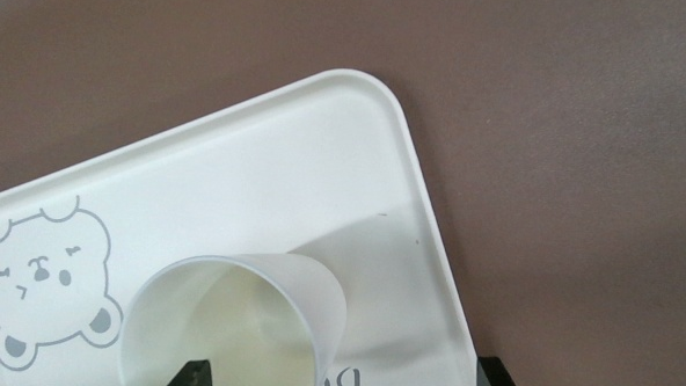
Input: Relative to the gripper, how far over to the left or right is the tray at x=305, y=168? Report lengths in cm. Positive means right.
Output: -2.4
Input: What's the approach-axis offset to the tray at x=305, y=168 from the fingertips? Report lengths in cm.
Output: 7.9
